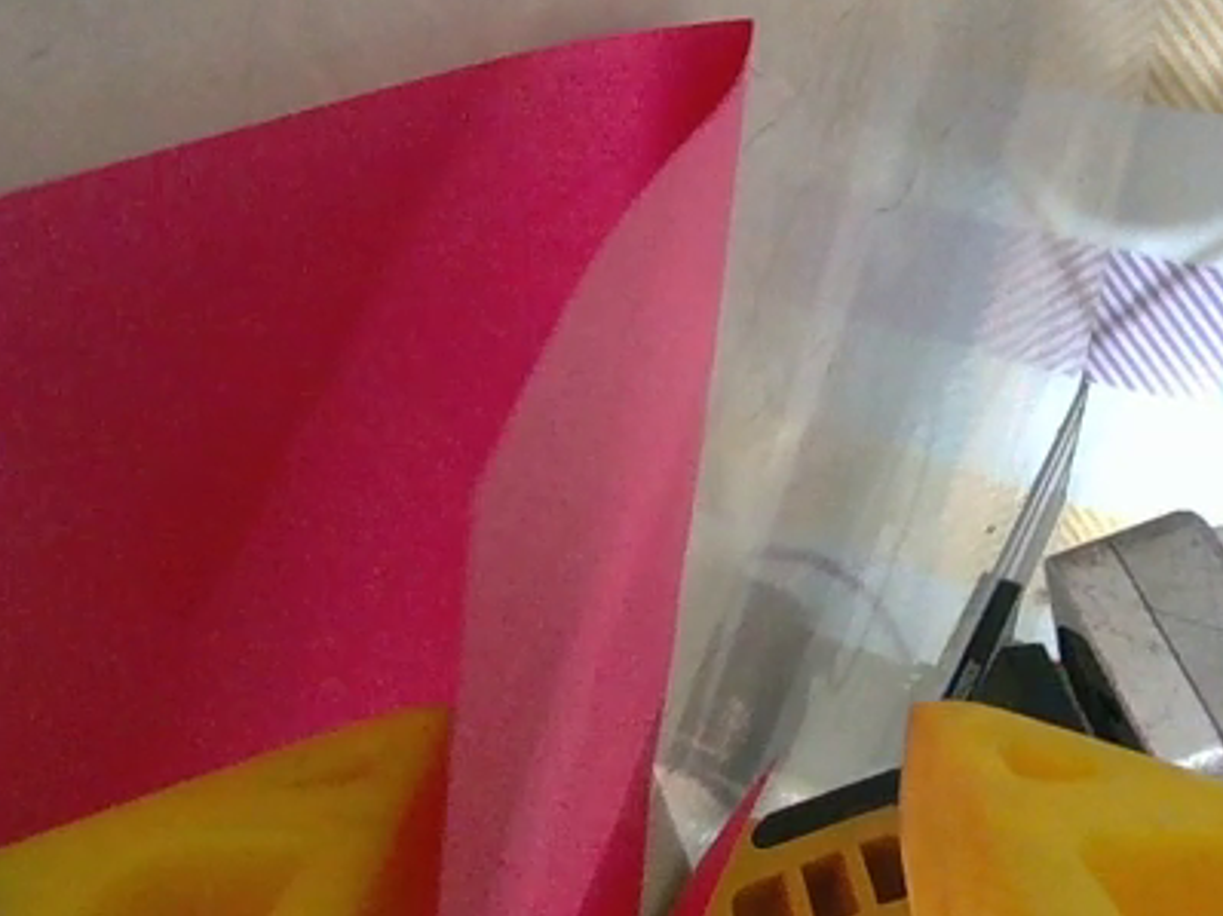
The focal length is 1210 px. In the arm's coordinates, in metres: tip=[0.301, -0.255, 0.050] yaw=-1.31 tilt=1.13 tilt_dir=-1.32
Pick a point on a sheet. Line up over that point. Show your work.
Sheet: pixel (145, 436)
Going straight down, the gripper lands at: (362, 650)
Offset right in the image ≈ -0.015 m
Offset up in the image ≈ 0.031 m
Image right, in the arm's axes = (cos(yaw), sin(yaw)) = (cos(-1.31), sin(-1.31)) = (0.258, -0.966)
Image up, in the arm's axes = (-sin(yaw), cos(yaw)) = (0.966, 0.258)
Move = offset right × image right + offset up × image up = -0.015 × (0.258, -0.966) + 0.031 × (0.966, 0.258) = (0.026, 0.022) m
Goal = tip + move = (0.301, -0.255) + (0.026, 0.022) = (0.327, -0.233) m
Length of the move = √(0.026² + 0.022²) = 0.034 m
Lined up before the move (within 0.02 m)? 0.034 ≥ 0.02, so no
